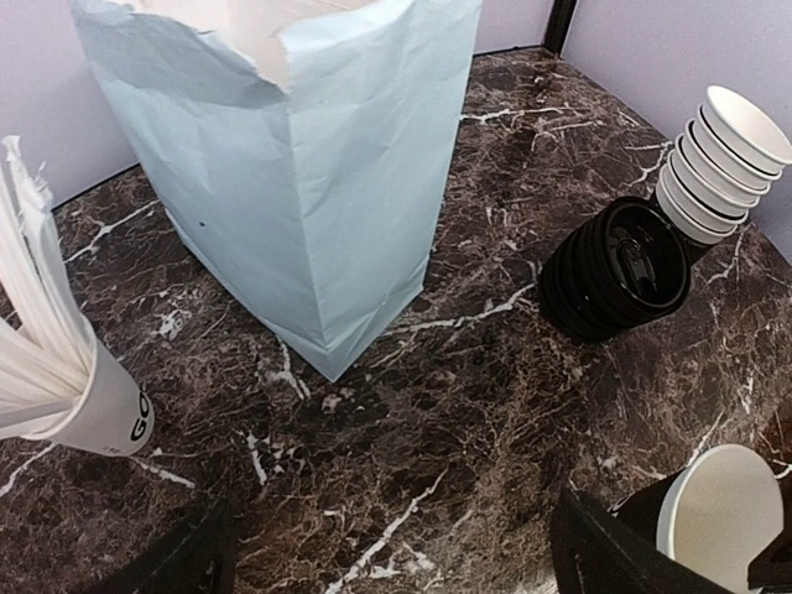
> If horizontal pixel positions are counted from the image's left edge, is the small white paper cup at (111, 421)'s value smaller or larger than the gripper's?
Smaller
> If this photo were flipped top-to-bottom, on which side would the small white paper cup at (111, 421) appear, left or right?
Left
